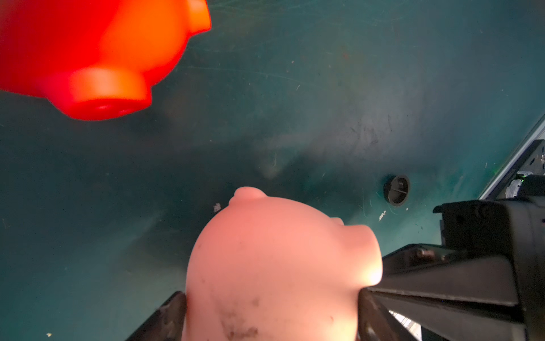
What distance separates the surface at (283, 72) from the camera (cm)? approximately 15 centimeters
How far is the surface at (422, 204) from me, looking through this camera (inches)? approximately 10 inches
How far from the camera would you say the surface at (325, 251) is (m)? approximately 0.08 meters
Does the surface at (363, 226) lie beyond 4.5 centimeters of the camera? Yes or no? yes
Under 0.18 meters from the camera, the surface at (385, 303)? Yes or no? yes
